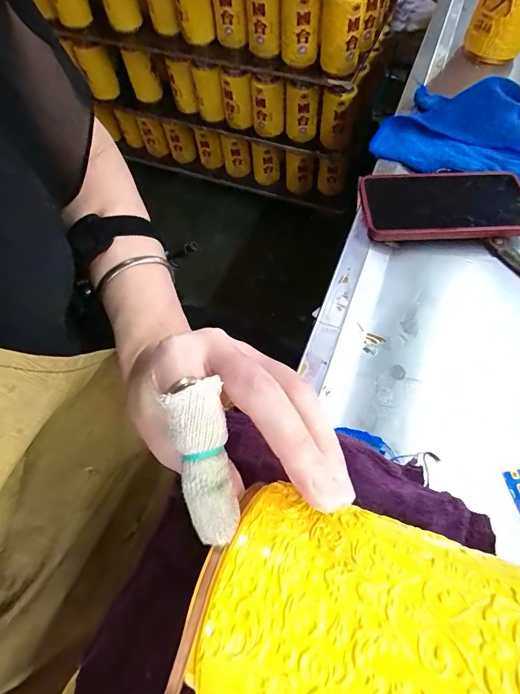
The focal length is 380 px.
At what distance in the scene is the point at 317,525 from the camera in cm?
16.5

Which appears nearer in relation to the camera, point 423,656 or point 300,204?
point 423,656

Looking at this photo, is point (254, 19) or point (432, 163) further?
point (254, 19)

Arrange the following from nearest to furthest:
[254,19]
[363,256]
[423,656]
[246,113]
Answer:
1. [423,656]
2. [363,256]
3. [254,19]
4. [246,113]

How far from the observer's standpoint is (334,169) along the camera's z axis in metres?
1.05

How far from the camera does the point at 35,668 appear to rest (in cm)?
31.2

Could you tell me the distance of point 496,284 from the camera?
0.34 metres

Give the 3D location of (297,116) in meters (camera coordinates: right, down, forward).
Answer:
(0.105, -0.622, 0.941)

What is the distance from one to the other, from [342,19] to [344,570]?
0.96 meters

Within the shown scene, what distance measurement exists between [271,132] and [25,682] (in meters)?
1.13

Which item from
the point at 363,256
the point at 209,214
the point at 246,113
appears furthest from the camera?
the point at 209,214

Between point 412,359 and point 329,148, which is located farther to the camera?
point 329,148

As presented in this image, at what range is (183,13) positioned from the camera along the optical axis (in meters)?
0.85

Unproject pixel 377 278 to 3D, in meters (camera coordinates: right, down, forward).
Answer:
(0.111, -0.066, 0.338)

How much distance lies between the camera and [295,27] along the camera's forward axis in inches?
29.88

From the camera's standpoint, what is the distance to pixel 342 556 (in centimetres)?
15.4

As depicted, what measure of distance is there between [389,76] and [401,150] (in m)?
1.50

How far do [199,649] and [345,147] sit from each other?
3.551 feet

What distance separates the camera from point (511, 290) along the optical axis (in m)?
0.34

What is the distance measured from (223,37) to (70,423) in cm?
100.8

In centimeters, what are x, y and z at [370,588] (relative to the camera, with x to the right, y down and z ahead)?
(4.1, 8.5, 14.4)

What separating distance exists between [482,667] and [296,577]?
0.06 metres

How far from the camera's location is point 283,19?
759 mm
